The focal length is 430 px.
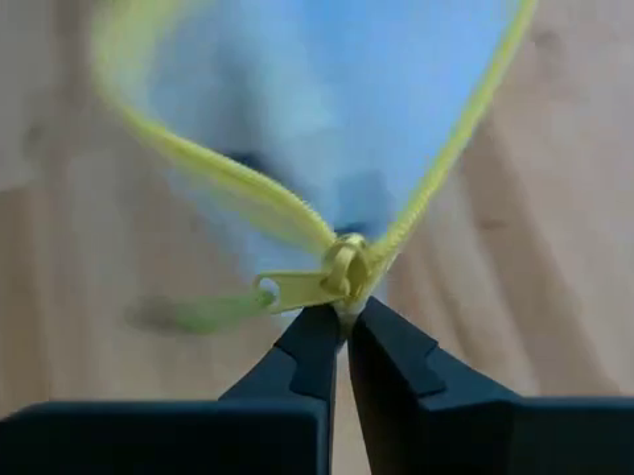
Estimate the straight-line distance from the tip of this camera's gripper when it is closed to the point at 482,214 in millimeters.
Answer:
254

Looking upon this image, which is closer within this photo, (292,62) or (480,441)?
(480,441)

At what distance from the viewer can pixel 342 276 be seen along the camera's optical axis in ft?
0.329

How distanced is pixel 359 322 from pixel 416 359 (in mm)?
19

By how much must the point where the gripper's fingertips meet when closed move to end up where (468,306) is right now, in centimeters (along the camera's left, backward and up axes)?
(-10.3, -20.6, -3.2)

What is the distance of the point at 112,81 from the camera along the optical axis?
37.8 centimetres

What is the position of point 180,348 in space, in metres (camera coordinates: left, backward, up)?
(0.105, -0.324, -0.086)

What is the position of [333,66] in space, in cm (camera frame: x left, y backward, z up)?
(-1.4, -36.2, 14.5)

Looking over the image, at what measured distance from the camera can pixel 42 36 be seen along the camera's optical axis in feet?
1.325

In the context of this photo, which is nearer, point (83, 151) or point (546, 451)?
point (546, 451)

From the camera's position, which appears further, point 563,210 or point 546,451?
point 563,210

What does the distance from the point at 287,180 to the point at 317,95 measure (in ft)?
0.257

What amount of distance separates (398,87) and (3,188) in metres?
0.357

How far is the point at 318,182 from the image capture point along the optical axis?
340mm

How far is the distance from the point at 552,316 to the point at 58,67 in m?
0.474

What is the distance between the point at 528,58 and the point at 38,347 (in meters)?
0.465

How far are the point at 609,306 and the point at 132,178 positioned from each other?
1.258ft

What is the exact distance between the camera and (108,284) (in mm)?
341

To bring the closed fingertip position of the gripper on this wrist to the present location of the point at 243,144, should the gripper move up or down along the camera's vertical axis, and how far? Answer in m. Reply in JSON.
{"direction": "up", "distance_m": 0.095}

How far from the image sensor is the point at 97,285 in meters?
0.341

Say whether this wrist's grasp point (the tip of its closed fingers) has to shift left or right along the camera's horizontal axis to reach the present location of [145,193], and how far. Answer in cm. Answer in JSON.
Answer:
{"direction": "left", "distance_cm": 15.2}

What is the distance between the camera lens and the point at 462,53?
0.363 metres

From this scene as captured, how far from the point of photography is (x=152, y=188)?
35.7 centimetres

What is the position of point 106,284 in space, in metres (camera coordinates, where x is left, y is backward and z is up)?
(0.172, -0.341, -0.038)

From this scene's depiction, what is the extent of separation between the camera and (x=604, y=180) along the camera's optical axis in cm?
32.9
